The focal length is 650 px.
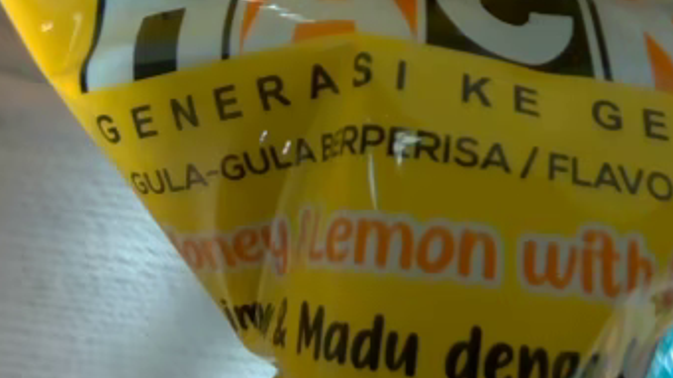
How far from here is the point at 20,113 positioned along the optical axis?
227 millimetres

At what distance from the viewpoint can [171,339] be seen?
0.254 m

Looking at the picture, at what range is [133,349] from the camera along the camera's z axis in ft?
0.840

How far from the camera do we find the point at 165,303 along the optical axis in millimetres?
249

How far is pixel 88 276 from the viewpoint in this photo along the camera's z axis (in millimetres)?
247

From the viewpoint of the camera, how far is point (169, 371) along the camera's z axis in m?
0.259

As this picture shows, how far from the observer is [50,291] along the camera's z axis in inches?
9.82

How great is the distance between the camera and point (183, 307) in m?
0.249

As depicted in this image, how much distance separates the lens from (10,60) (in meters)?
0.221

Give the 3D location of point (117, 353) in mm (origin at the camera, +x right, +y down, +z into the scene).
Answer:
(-80, 60, 257)
